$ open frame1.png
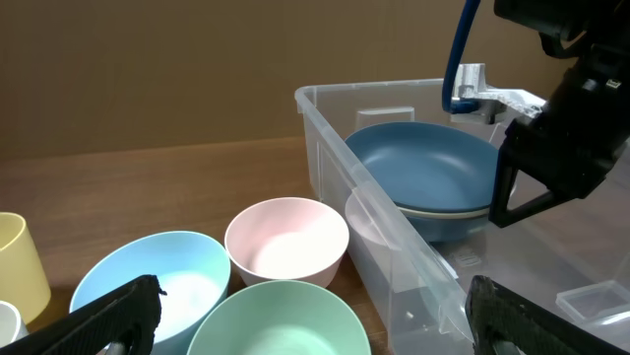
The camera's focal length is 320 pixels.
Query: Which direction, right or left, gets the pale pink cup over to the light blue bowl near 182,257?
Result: Left.
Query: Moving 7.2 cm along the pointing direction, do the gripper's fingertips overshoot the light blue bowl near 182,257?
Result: No.
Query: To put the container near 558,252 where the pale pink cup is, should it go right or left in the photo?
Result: Left.
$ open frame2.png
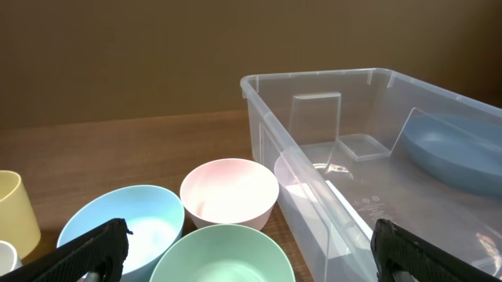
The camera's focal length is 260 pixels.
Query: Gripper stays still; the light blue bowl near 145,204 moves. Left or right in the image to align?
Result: Right.
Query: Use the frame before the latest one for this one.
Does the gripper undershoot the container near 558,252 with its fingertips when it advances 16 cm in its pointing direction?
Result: Yes.
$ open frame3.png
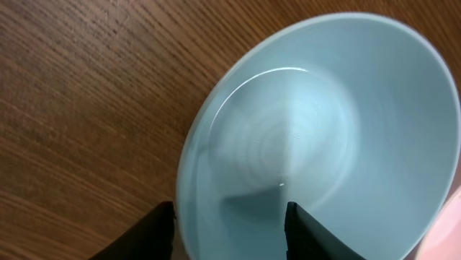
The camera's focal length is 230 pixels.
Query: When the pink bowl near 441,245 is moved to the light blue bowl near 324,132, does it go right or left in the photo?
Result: Left.
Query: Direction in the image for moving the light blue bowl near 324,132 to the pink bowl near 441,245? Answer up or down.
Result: Down.
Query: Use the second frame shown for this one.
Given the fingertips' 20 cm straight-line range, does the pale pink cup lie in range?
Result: No.
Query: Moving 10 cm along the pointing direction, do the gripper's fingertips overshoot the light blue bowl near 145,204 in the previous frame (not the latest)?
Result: No.
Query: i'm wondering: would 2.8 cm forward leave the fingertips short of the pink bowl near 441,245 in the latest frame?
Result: Yes.
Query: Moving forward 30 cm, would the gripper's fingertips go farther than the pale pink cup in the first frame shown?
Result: Yes.
